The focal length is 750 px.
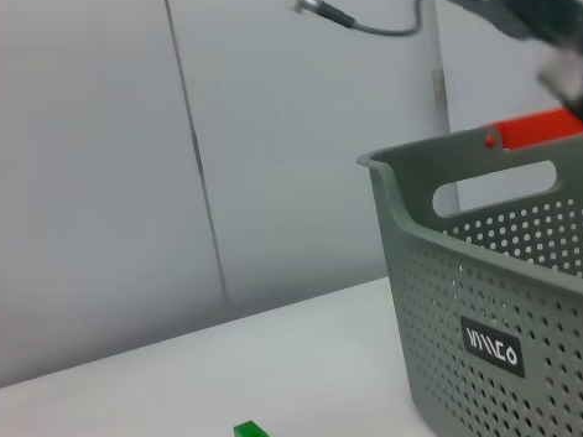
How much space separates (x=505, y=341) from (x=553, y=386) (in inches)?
1.44

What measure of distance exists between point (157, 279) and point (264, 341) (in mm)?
164

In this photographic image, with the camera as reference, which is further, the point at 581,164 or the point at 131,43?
the point at 131,43

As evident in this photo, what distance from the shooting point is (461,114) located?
869 millimetres

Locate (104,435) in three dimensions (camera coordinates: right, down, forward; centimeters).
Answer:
(-15.7, 18.2, 63.6)

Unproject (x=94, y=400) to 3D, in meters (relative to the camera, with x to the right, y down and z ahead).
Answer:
(-0.185, 0.171, 0.707)

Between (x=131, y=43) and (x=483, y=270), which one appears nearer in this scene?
(x=483, y=270)

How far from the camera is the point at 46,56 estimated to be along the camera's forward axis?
0.78 m

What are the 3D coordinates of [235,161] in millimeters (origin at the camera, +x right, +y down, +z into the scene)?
(-64, -66, 861)

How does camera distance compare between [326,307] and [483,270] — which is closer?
[483,270]

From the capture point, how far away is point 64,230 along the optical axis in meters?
0.82

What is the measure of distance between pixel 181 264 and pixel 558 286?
0.58 meters

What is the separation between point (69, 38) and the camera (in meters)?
0.78

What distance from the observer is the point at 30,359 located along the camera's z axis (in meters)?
0.82

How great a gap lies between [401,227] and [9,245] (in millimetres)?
495

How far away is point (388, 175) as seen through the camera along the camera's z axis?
1.610 ft

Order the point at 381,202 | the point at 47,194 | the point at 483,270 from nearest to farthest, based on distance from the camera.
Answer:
the point at 483,270
the point at 381,202
the point at 47,194

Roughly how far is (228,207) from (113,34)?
0.757ft

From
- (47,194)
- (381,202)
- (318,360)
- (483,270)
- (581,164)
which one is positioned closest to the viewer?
(483,270)

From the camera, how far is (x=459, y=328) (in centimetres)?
44.9

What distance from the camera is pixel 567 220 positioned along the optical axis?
616mm

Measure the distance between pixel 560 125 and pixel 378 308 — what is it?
0.954 ft

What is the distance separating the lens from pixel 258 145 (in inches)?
34.03
